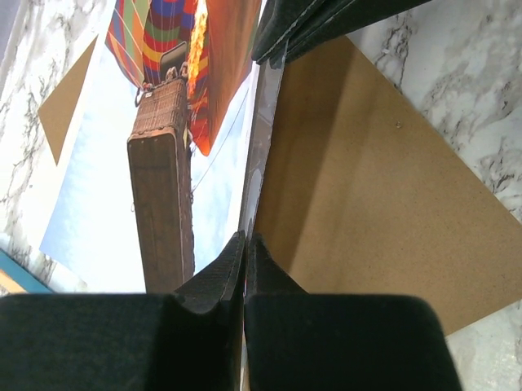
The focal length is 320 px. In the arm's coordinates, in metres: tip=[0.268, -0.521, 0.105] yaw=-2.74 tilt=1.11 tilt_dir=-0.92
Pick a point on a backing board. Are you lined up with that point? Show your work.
Backing board: at (375, 179)
Where the gripper would land if lowered vertically: (305, 245)
Offset right in the picture ≈ 0.050 m
Offset up in the picture ≈ 0.040 m
Picture right, in the arm's axes = (cos(yaw), sin(yaw)) = (cos(-2.74), sin(-2.74)) = (-0.920, -0.391)
Picture up, in the arm's axes = (-sin(yaw), cos(yaw)) = (0.391, -0.920)
Move = offset right * picture right + offset up * picture up = 0.050 * (-0.920, -0.391) + 0.040 * (0.391, -0.920) = (-0.030, -0.056) m
Target = tip + move = (0.268, -0.521) + (-0.030, -0.056) = (0.238, -0.577) m
Distance to move = sqrt((-0.030)^2 + (-0.056)^2) = 0.064 m
Lined up (within 0.02 m)? 0.064 >= 0.02, so no
